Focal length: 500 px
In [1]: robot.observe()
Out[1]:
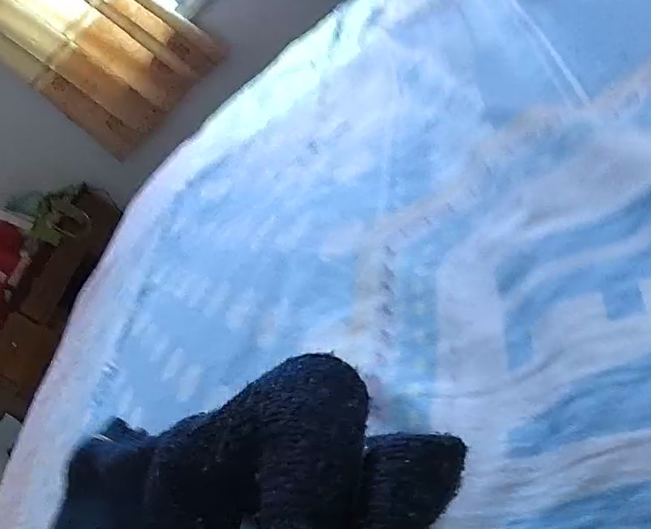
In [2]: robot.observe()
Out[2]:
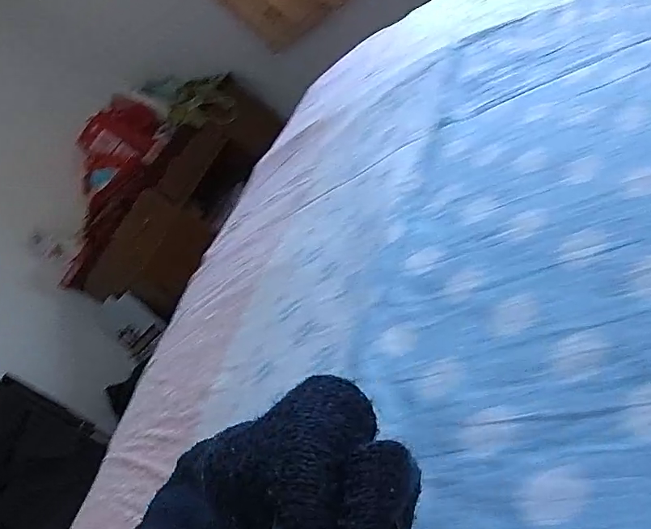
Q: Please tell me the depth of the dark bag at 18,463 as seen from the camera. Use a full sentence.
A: The dark bag at 18,463 lies at roughly 158 cm from the camera.
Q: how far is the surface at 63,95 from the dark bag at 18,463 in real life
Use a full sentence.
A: The dark bag at 18,463 and the surface at 63,95 sit about 185 cm from each other.
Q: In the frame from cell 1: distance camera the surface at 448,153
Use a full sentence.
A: The depth of the surface at 448,153 is 26 cm.
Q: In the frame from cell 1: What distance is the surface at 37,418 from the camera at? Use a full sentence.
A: In camera coordinates, the surface at 37,418 has a depth of 71 cm.
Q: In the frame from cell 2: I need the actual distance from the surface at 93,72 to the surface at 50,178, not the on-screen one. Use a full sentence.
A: distance from the surface at 93,72 to the surface at 50,178 is roughly 73 cm
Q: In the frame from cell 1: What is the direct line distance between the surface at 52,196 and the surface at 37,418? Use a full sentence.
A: The straight-line distance between the surface at 52,196 and the surface at 37,418 is 197 cm.
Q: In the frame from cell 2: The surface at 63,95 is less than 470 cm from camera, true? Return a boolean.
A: True
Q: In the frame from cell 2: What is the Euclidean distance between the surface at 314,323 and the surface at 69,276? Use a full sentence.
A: Measured in 3D, the distance from the surface at 314,323 to the surface at 69,276 is 187 cm.
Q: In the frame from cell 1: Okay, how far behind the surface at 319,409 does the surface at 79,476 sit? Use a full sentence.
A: The surface at 79,476 is more remote from the camera than the surface at 319,409 by 9 cm.
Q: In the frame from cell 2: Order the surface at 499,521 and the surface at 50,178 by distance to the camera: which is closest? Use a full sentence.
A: Checking the surface at 499,521 against the surface at 50,178, the one with less depth is the surface at 499,521.
